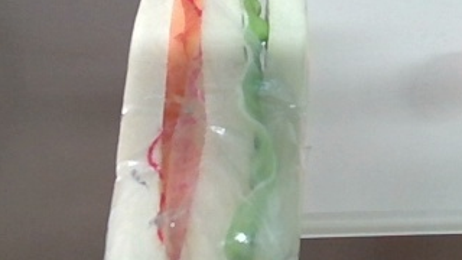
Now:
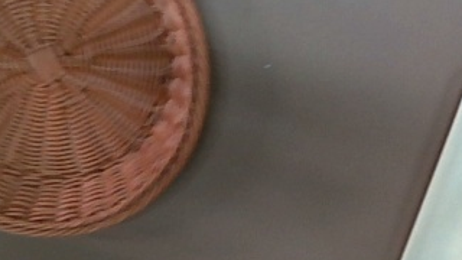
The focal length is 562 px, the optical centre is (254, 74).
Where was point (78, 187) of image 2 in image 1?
out of view
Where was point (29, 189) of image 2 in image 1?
out of view
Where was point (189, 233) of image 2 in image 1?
out of view
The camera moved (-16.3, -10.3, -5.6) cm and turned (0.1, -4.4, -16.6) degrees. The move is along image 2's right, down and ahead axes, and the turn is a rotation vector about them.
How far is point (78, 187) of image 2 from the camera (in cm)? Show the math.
In image 1: out of view, so can't triangulate
Estimated depth ≈ 51.1 cm
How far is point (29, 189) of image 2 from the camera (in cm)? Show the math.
In image 1: out of view, so can't triangulate
Estimated depth ≈ 50.9 cm
